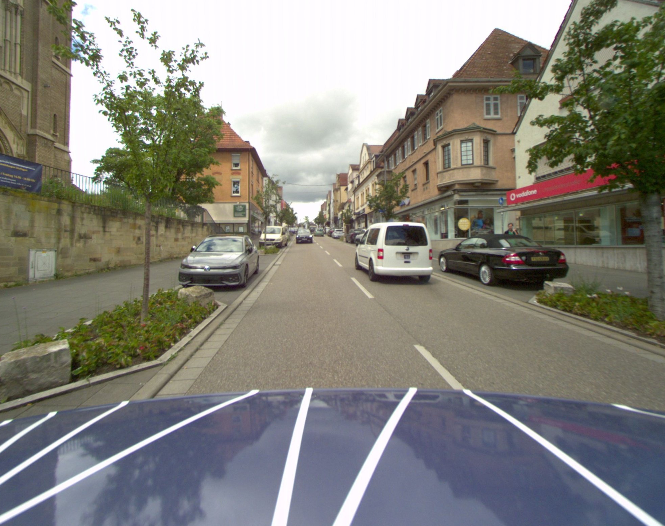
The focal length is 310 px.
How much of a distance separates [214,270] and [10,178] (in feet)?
19.9

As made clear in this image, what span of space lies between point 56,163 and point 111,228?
11.2 meters

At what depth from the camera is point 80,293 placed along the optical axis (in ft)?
25.5

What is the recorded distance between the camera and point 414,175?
86.4 feet

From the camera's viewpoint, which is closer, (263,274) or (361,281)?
(361,281)

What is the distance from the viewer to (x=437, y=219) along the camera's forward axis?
907 inches

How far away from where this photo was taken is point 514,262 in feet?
26.7

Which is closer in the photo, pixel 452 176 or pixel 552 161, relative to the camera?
pixel 552 161

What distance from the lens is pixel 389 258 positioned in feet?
26.7

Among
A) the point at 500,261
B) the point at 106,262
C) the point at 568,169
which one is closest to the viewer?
the point at 568,169

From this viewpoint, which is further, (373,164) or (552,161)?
(373,164)

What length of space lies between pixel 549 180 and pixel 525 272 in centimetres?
840

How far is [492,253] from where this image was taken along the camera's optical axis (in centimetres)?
888

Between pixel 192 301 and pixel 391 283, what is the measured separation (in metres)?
4.81

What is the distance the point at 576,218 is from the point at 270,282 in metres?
12.2

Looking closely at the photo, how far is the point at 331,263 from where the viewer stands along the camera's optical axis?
15276 mm

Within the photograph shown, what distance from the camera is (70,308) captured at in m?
6.35

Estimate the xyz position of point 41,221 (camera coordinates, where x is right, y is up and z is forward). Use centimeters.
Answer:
(-842, 119, 817)

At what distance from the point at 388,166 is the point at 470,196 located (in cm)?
1580

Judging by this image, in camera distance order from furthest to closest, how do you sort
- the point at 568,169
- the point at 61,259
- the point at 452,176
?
the point at 452,176
the point at 61,259
the point at 568,169

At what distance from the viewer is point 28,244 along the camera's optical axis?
25.7 ft

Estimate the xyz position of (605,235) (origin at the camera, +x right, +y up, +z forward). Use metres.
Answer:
(9.73, 1.03, 11.78)

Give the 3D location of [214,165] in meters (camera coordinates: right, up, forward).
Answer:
(-11.47, 9.40, 28.07)
